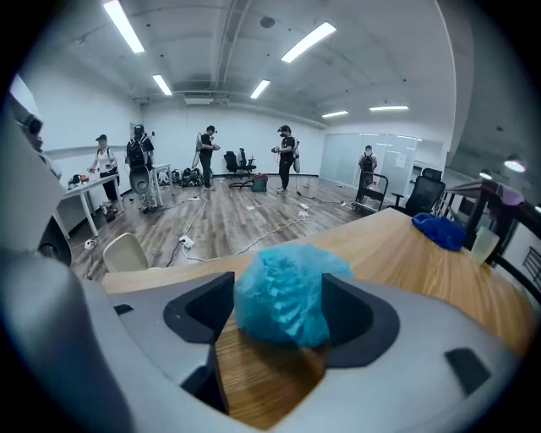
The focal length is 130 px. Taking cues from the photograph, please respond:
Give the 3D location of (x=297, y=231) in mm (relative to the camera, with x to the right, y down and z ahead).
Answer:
(290, 247, 1561)

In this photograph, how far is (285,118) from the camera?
14.993 feet

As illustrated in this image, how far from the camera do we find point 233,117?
3.898 metres

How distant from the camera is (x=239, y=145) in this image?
14.458ft

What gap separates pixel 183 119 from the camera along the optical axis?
127.79 inches

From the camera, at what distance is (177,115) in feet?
10.098

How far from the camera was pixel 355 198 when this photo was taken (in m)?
3.189

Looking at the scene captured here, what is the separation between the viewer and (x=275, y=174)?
5432 mm

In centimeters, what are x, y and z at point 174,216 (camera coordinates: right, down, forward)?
(-152.6, 8.2, 165.9)

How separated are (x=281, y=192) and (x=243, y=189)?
0.966m

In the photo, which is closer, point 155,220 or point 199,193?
point 155,220

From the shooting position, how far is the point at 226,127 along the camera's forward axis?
3957 millimetres

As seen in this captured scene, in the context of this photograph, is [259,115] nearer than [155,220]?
No

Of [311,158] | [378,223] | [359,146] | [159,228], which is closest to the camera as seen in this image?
[378,223]

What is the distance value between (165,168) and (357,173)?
19.653 feet

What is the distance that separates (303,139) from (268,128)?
5.474 feet

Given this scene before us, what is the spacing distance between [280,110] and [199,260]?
5.182 metres

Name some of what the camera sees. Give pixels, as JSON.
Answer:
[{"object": "wad", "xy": [283, 287]}, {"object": "tabletop", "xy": [407, 253]}]
